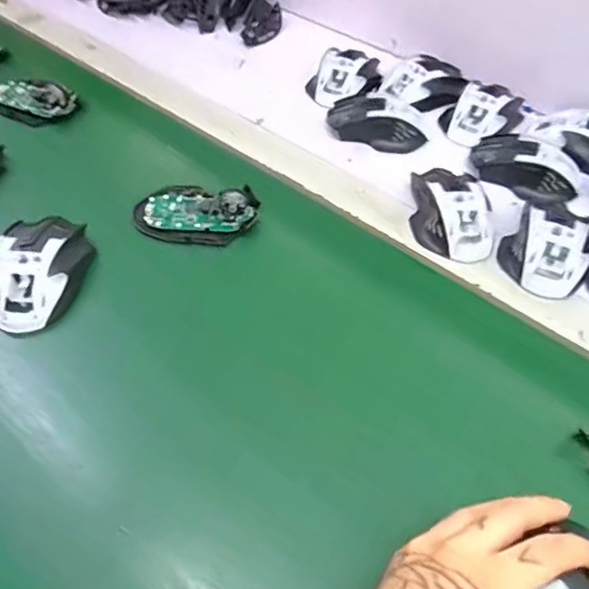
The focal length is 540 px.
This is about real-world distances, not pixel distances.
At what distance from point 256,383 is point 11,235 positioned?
1.144 feet

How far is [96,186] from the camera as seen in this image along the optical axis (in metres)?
0.816

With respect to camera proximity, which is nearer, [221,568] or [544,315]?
[544,315]

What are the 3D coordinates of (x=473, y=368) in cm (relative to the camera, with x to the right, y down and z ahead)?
(23.2, 9.6, 69.6)

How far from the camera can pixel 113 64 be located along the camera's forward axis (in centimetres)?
67.8

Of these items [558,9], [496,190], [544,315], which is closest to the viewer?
[544,315]

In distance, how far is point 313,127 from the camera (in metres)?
0.611

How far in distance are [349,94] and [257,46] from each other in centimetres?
18.4

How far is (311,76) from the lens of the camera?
66.9 cm

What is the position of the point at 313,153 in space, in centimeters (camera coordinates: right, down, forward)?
(2.0, -15.3, 58.3)

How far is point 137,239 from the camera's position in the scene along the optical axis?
58.8 cm

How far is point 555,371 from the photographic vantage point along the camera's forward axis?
0.651 meters

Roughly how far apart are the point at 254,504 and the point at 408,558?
0.415m

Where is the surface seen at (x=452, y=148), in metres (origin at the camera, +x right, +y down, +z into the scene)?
(0.173, -0.159, 0.589)

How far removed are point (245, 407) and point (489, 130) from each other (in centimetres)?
43.5

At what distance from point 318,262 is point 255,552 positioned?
0.368 meters

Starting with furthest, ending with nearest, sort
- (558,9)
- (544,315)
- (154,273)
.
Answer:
(558,9) → (154,273) → (544,315)

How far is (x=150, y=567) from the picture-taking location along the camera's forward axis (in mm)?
616

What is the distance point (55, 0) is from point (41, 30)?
0.104 meters

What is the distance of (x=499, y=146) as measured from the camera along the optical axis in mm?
556

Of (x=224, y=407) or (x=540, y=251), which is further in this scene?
(x=224, y=407)

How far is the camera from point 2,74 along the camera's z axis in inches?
26.78
